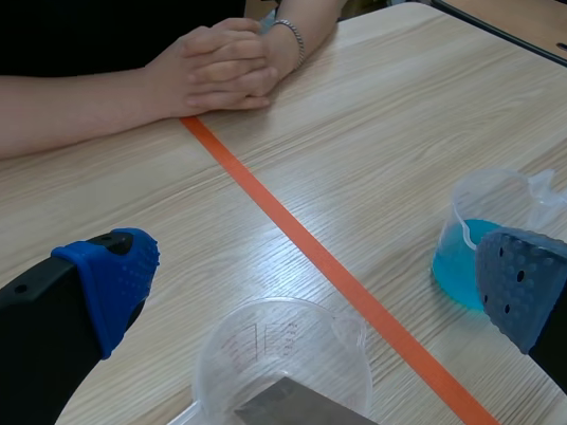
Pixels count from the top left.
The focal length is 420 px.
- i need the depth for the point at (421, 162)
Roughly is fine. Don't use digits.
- Forty-seven centimetres.
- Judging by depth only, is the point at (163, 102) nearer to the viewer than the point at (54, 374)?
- No.
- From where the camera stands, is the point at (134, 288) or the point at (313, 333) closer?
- The point at (134, 288).
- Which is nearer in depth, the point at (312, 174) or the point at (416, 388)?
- The point at (416, 388).
